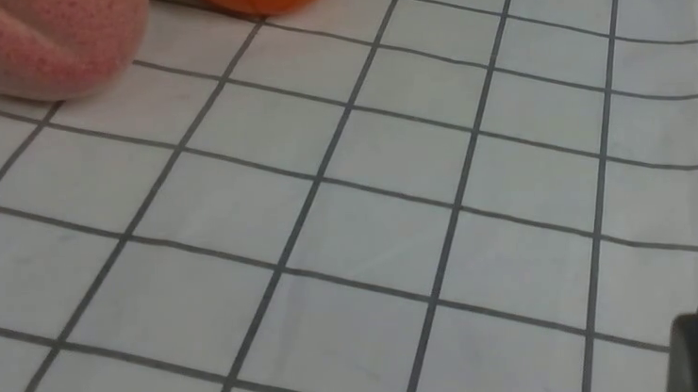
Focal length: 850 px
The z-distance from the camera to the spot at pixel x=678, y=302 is 10.4 in.
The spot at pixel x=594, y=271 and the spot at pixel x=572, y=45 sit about 4.9 in from each other.
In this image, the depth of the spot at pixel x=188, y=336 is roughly 10.1 in.
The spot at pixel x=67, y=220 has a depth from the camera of 11.3 in.
